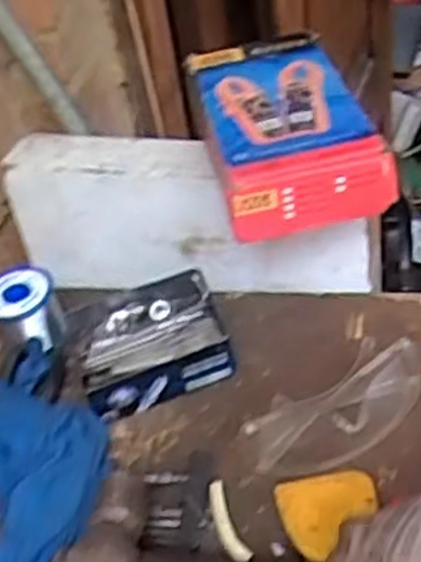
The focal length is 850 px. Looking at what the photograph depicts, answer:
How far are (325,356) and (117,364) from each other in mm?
174

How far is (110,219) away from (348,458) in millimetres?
317

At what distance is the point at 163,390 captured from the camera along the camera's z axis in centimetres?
70.8

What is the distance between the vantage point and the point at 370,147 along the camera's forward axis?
64.1cm

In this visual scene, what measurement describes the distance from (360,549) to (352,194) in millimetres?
280

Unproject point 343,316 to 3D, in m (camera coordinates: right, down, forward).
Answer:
(0.117, 0.031, 0.735)

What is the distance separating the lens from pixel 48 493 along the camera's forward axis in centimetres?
64.0

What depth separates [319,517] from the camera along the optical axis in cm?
59.8

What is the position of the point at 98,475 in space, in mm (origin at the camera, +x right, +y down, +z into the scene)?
(-85, 149, 667)

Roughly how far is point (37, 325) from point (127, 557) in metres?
0.244

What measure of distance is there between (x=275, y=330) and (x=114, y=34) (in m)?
0.371

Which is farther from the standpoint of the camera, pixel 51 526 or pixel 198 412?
pixel 198 412

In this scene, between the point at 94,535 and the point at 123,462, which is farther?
the point at 123,462

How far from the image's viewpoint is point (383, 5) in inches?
43.26

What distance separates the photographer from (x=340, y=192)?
25.45 inches

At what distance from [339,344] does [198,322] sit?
12.3 centimetres

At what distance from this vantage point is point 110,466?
68.0 centimetres

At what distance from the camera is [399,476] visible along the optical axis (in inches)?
24.87

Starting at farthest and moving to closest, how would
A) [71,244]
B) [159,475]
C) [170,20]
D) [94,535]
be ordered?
1. [170,20]
2. [71,244]
3. [159,475]
4. [94,535]

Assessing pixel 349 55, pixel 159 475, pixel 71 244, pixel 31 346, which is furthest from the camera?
pixel 349 55

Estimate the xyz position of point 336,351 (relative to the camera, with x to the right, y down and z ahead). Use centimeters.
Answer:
(10.9, 6.0, 72.4)

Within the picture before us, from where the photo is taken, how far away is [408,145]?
1445 mm

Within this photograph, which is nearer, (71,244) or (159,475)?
(159,475)
